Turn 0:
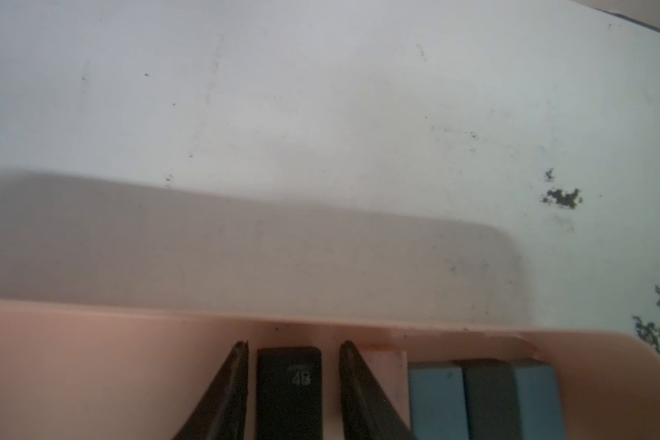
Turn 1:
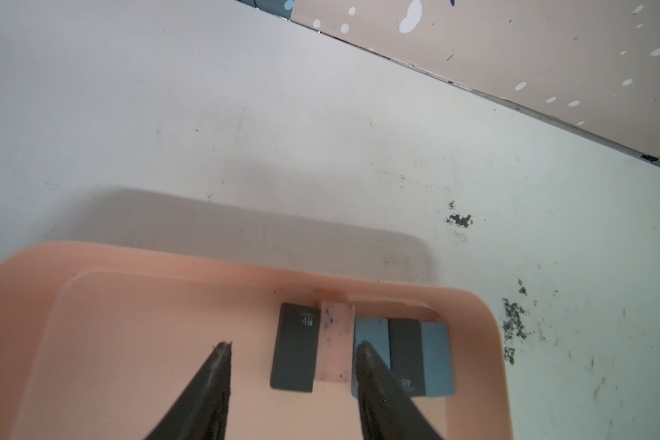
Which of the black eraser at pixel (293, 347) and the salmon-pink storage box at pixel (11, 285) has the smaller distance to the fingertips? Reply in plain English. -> The black eraser, it's closer.
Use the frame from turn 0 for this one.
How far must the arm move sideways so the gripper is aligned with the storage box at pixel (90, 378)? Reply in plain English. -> Estimate: 73 mm to the left.
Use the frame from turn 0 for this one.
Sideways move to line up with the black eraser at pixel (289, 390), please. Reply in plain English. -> Probably 2 mm to the left.
